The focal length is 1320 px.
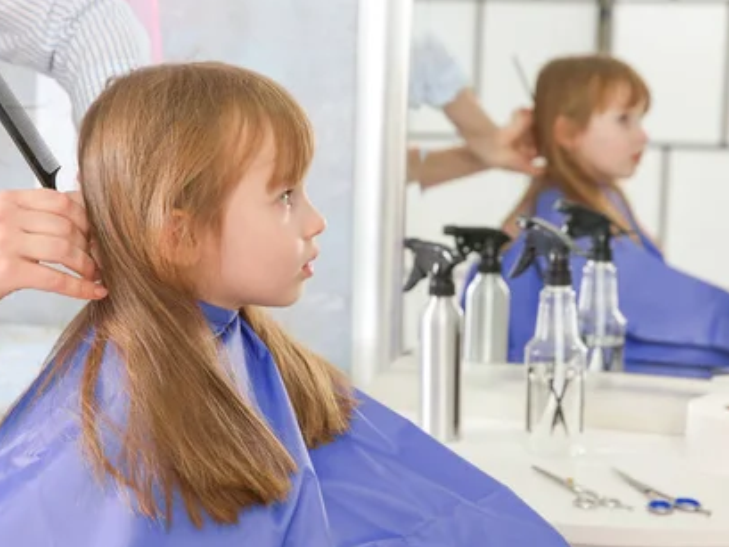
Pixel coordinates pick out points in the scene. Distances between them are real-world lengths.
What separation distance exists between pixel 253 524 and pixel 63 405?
0.71 ft

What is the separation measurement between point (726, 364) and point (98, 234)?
0.96 meters

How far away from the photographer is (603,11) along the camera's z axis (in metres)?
1.77

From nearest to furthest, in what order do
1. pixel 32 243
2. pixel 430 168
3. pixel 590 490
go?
pixel 32 243
pixel 590 490
pixel 430 168

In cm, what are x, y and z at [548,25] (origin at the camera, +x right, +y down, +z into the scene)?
(25, -34, 181)

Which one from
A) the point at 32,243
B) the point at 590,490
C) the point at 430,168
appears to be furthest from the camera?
the point at 430,168

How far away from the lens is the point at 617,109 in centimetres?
180

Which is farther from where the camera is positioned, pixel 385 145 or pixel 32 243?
pixel 385 145

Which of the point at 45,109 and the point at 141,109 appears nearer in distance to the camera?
the point at 141,109

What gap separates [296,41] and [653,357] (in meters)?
0.70

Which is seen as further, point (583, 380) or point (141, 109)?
point (583, 380)

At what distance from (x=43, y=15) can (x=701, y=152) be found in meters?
0.93

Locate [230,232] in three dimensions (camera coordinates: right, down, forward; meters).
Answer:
(-0.12, -0.04, 1.22)

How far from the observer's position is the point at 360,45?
1.91 metres

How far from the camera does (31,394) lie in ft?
4.15

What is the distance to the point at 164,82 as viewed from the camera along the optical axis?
1213 mm

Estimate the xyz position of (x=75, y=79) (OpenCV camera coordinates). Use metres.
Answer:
(-0.41, -0.27, 1.86)

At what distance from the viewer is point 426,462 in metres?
1.32

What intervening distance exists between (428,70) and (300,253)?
2.31 ft

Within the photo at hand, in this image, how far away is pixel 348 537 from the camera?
3.84 feet

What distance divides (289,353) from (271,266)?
0.55 ft

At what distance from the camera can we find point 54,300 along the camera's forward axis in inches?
84.2

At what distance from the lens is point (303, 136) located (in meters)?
1.26
